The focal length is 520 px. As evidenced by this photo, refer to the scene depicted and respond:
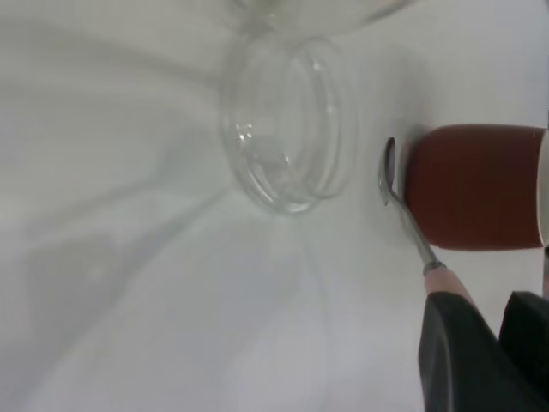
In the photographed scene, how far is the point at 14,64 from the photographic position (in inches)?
6.29

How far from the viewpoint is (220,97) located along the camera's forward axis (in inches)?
9.12

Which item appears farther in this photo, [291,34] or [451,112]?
[451,112]

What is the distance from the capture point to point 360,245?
13.50 inches

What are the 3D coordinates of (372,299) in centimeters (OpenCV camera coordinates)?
(6.3, 6.0, 35.9)

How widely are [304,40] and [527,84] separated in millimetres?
565

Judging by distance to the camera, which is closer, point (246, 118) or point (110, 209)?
point (110, 209)

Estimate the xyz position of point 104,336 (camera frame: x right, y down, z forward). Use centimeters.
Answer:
(-6.2, 4.4, 18.7)

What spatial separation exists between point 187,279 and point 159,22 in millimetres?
102

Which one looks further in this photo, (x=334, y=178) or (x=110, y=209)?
(x=334, y=178)

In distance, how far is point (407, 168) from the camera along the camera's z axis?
392 millimetres

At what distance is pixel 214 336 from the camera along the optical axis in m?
0.232

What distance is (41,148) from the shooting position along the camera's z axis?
0.167 meters

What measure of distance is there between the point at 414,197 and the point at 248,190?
0.566ft

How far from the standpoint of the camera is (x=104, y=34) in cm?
18.5

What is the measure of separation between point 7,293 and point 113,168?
55 millimetres

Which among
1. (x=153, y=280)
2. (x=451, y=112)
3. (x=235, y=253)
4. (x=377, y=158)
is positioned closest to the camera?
(x=153, y=280)

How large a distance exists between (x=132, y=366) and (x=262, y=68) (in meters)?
0.147

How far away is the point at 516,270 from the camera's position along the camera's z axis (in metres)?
0.709

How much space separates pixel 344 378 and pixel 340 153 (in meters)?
0.140

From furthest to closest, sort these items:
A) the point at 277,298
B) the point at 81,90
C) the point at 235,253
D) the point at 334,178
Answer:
the point at 334,178 → the point at 277,298 → the point at 235,253 → the point at 81,90

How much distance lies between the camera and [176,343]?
21.4 centimetres

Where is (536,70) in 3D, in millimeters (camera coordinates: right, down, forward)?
(376, -208, 780)
